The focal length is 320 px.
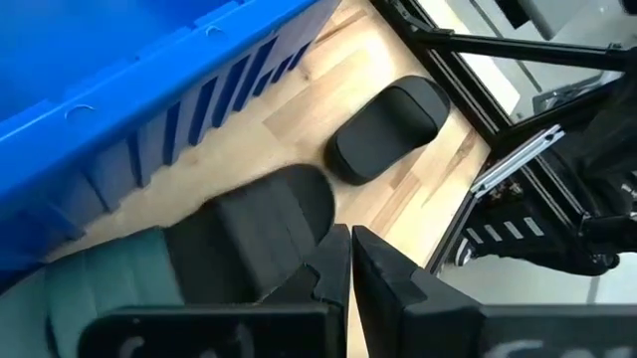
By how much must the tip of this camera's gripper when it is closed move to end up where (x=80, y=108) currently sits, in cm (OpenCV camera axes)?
(-9.5, -4.5, 0.2)

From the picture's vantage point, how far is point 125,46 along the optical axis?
317 millimetres

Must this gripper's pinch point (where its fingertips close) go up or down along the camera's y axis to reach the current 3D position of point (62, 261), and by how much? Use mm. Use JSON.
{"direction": "down", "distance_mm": 37}

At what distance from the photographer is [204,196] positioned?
0.32 metres

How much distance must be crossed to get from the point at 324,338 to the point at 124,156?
0.20m

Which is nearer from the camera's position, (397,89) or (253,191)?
(253,191)

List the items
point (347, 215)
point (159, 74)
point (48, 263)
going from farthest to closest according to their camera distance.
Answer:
point (347, 215) → point (48, 263) → point (159, 74)

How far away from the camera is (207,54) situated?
0.453ft

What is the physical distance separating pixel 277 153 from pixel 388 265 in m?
0.30

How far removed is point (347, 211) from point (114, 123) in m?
0.30

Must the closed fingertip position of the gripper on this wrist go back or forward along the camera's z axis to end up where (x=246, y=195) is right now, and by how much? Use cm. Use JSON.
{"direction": "forward", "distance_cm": 13.9}

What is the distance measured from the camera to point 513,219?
60.2cm

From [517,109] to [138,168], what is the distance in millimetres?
614

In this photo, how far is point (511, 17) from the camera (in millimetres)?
679

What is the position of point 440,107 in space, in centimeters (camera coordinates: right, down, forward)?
(16.5, -10.4, 44.7)

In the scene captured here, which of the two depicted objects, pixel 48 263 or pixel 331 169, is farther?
pixel 331 169

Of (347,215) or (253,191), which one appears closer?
(253,191)

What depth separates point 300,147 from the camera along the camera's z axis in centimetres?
38.3

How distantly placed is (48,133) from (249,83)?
0.20m

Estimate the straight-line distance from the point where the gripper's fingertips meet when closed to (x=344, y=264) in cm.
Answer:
3.4

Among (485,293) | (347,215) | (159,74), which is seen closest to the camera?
(159,74)

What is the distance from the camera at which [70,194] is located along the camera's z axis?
17.0cm

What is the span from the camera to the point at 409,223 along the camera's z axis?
42.7 cm

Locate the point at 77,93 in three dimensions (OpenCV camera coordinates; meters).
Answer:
(-0.086, -0.031, 0.113)

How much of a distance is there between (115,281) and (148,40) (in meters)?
0.24

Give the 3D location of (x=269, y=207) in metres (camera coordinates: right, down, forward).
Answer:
(-0.041, 0.020, 0.255)

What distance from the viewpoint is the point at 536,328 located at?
35 millimetres
